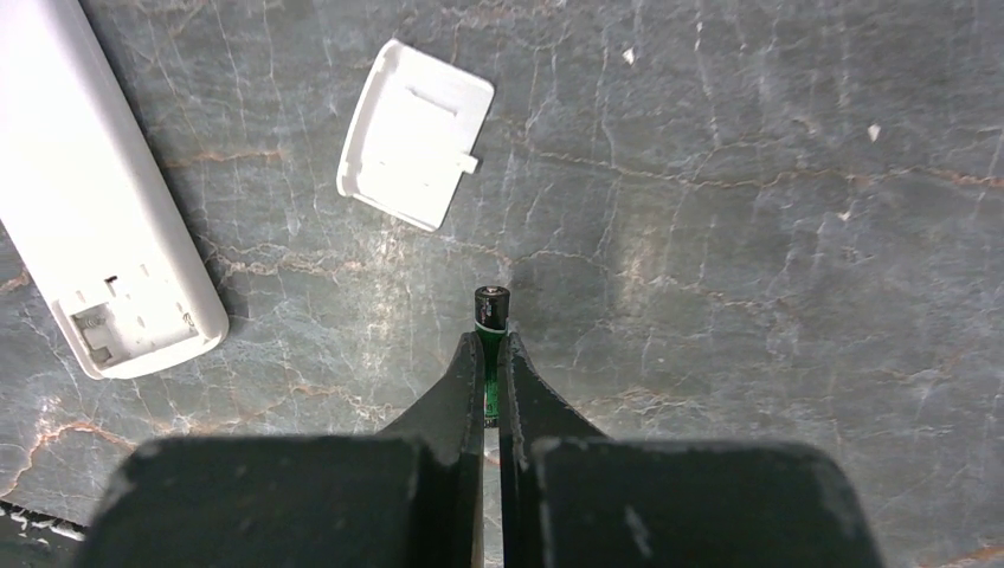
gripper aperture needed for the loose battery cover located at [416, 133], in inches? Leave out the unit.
1.6
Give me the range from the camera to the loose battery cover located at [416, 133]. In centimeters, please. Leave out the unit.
15.8
